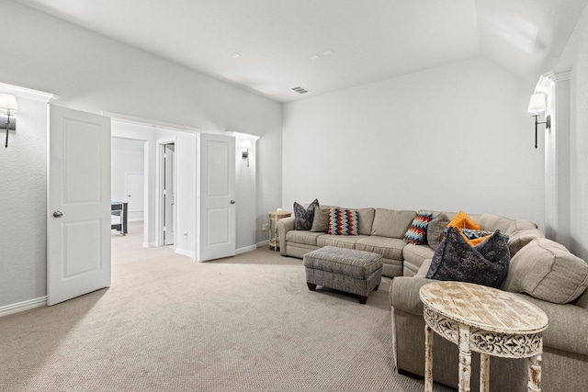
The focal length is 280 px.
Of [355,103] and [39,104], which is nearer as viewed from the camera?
[39,104]

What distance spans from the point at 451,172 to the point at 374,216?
1346 mm

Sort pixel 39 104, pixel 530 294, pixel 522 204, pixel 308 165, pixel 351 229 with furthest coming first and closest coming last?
pixel 308 165, pixel 351 229, pixel 522 204, pixel 39 104, pixel 530 294

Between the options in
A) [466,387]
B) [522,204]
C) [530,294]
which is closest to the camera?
[466,387]

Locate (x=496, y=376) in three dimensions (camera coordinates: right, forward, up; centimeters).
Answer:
(112, 155, -100)

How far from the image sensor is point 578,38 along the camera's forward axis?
2.18m

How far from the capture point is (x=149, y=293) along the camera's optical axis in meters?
3.29

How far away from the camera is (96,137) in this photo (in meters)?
3.33

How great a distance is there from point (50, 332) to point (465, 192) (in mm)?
5109

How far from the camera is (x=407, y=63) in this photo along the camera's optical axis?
4.26 m

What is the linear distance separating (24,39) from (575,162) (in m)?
5.29

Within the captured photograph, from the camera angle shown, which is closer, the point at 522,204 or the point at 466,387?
the point at 466,387

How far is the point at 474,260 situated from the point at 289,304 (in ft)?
6.17

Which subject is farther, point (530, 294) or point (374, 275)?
point (374, 275)

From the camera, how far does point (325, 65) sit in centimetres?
434

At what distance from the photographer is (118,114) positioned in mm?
3633

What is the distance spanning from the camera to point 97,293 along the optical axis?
130 inches

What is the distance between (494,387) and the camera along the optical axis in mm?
1549

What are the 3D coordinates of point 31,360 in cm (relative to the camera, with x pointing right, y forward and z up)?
(-189, 203, -119)

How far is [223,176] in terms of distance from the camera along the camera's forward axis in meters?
4.93

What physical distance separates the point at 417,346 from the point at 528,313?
72cm

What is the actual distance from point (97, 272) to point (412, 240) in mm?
4024

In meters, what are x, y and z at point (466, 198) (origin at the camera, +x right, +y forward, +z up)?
(2.55, 4.15, -0.04)
